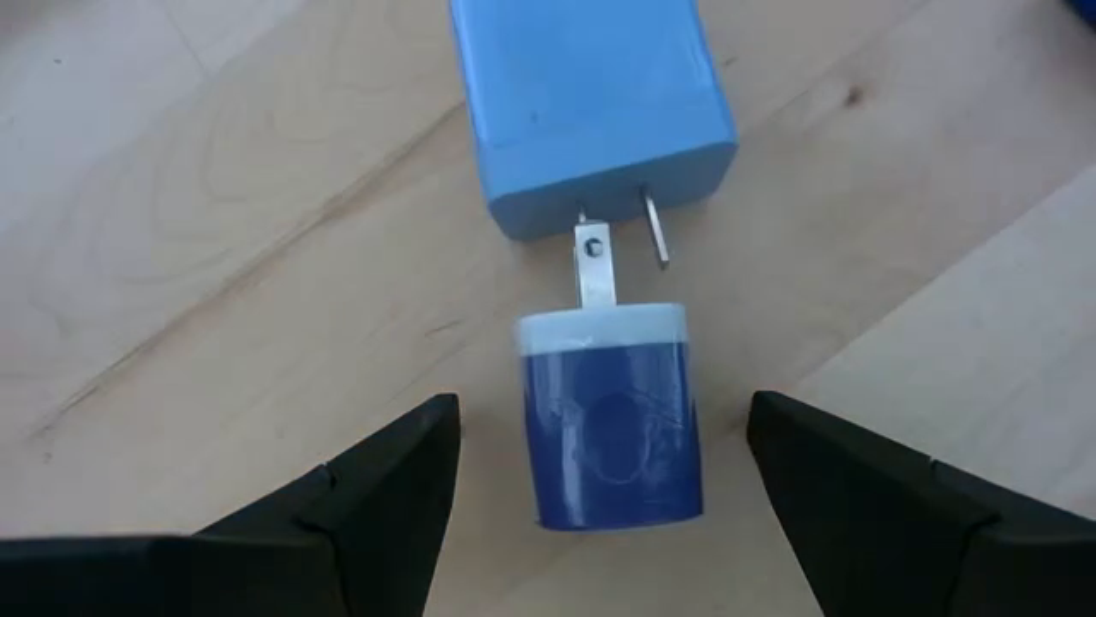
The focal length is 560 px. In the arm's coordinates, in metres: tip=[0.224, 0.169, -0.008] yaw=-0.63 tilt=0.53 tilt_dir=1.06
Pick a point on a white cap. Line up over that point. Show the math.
White cap: at (603, 328)
Going straight down, the gripper lands at: (603, 411)
Error right in the image ≈ 0.001 m
Error up in the image ≈ 0.013 m
Image right, in the arm's axes = (cos(yaw), sin(yaw)) = (cos(-0.63), sin(-0.63)) = (0.808, -0.589)
Image up, in the arm's axes = (-sin(yaw), cos(yaw)) = (0.589, 0.808)
Move = error right × image right + error up × image up = 0.001 × (0.808, -0.589) + 0.013 × (0.589, 0.808) = (0.008, 0.010) m
Goal = tip + move = (0.224, 0.169) + (0.008, 0.010) = (0.232, 0.179) m
Distance to move = √(0.008² + 0.010²) = 0.013 m
Lined up to begin with (within 0.02 m)? 0.013 < 0.02, so yes
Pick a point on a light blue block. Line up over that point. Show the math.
Light blue block: at (591, 103)
Going straight down, the gripper lands at: (603, 411)
Error right in the image ≈ -0.001 m
Error up in the image ≈ 0.052 m
Image right, in the arm's axes = (cos(yaw), sin(yaw)) = (cos(-0.63), sin(-0.63)) = (0.808, -0.589)
Image up, in the arm's axes = (-sin(yaw), cos(yaw)) = (0.589, 0.808)
Move = error right × image right + error up × image up = -0.001 × (0.808, -0.589) + 0.052 × (0.589, 0.808) = (0.030, 0.043) m
Goal = tip + move = (0.224, 0.169) + (0.030, 0.043) = (0.254, 0.212) m
Distance to move = √(0.030² + 0.043²) = 0.052 m
Lined up to begin with (within 0.02 m)? 0.052 ≥ 0.02, so no
